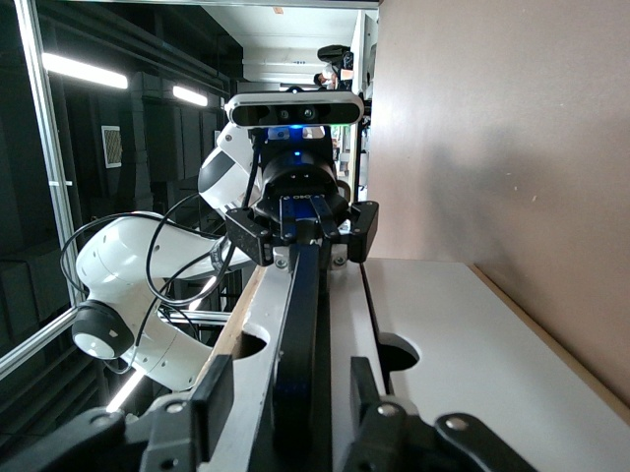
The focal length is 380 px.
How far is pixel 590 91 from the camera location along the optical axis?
217mm

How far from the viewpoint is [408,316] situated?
0.254 m

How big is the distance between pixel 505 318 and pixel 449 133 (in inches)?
11.08

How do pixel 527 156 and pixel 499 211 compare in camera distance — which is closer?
pixel 527 156

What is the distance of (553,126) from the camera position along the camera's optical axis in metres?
0.250

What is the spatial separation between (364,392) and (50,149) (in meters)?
1.606

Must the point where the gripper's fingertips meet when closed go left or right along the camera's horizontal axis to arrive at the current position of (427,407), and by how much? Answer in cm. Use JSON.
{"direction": "right", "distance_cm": 6.1}

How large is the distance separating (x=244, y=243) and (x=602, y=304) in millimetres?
235

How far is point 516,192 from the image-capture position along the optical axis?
0.298 m

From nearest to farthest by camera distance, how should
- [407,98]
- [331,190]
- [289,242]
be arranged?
[289,242] < [331,190] < [407,98]

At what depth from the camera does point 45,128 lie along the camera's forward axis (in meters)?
1.329

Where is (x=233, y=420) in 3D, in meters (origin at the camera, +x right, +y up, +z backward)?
(-0.034, -0.074, -0.153)

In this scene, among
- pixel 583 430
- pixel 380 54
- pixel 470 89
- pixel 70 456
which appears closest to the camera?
pixel 70 456

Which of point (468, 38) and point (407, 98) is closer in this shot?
point (468, 38)

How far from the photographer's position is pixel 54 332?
4.537 feet

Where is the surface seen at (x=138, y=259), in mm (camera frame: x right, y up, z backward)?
(-247, -30, -522)

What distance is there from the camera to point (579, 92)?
226 mm

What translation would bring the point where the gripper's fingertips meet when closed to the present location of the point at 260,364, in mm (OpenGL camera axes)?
(-18, -3, -25)

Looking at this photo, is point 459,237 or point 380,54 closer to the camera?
point 459,237

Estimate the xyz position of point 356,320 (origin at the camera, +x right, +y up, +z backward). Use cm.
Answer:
(2.4, -5.1, -23.6)

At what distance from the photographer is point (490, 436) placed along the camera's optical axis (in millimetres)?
102

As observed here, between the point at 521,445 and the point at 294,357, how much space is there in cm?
10.1

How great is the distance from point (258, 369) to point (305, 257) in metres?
0.069

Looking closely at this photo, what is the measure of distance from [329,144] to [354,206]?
5.9 cm

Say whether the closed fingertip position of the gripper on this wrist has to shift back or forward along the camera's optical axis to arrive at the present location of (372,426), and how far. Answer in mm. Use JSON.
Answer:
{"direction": "back", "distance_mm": 56}

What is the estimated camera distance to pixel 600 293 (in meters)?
0.202

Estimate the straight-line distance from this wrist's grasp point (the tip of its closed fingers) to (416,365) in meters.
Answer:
0.075
